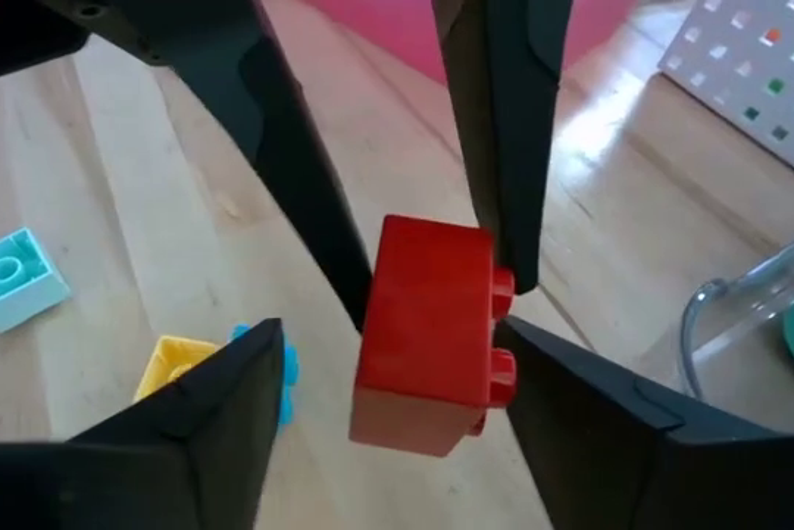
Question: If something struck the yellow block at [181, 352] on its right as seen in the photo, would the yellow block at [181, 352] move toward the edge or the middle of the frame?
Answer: the edge

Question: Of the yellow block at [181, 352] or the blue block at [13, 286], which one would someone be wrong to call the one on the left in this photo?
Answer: the yellow block

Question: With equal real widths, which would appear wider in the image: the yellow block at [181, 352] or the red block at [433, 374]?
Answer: the red block

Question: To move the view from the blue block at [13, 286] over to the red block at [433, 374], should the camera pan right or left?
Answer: right

